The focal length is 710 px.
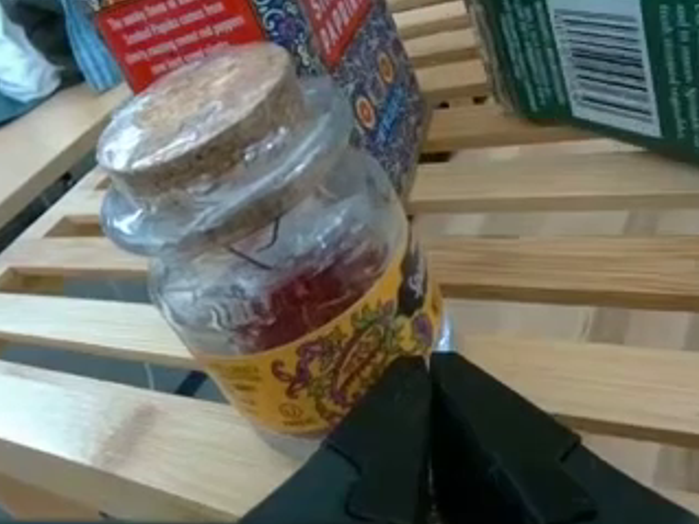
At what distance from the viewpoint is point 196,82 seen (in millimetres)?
104

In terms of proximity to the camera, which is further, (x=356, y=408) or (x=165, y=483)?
(x=165, y=483)

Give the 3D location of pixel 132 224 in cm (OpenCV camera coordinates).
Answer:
(-3.0, -0.5, 9.8)

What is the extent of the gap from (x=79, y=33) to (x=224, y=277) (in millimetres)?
1224

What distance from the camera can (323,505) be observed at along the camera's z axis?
0.06m

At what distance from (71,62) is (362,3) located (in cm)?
123.4

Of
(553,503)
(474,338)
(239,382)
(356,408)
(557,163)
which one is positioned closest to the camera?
(553,503)

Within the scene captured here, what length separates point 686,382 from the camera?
106 millimetres

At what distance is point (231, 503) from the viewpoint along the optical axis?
0.380 feet

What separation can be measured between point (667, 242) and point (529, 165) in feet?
0.15

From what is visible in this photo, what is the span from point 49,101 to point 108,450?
51.71 inches

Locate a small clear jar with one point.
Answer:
[268, 233]

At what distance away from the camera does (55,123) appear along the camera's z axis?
1.15 metres

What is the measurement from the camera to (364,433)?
0.08m

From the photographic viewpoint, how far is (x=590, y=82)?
153mm

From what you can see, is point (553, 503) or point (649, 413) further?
point (649, 413)

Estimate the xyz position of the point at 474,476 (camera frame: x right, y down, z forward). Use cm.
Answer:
(1.4, 2.4, 7.9)

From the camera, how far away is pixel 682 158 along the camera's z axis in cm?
14.3
